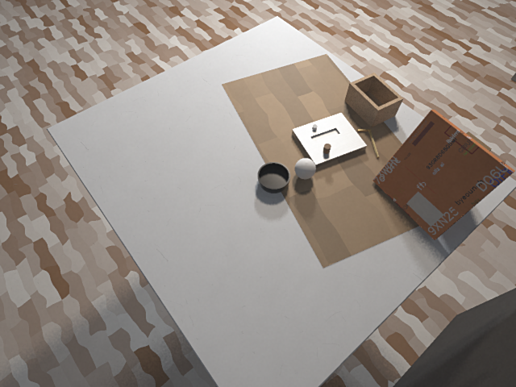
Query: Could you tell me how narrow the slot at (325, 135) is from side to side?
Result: about 0.019 m
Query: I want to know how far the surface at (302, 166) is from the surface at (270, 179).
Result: about 0.072 m
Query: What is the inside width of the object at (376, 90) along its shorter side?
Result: about 0.057 m
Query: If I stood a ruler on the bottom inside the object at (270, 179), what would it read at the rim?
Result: about 0.017 m
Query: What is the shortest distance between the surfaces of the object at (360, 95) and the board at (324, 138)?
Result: about 0.041 m
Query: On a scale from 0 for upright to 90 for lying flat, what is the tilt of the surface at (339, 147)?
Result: about 90°
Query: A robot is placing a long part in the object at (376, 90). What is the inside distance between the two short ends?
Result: about 0.084 m
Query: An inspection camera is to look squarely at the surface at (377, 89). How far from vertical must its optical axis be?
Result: about 90°
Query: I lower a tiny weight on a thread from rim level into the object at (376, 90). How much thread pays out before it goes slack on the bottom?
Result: about 0.046 m
